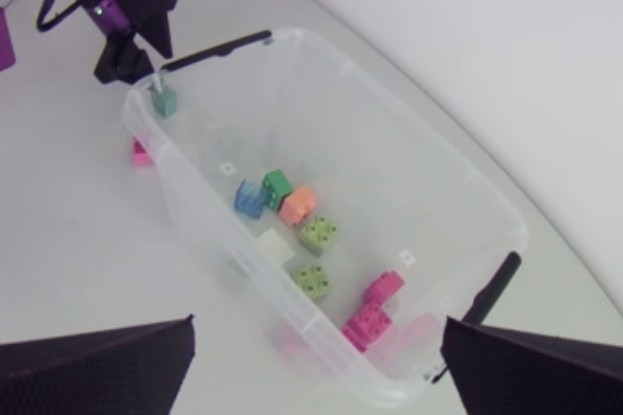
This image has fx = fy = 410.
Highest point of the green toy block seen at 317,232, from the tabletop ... 1 in
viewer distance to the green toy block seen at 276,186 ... 17 in
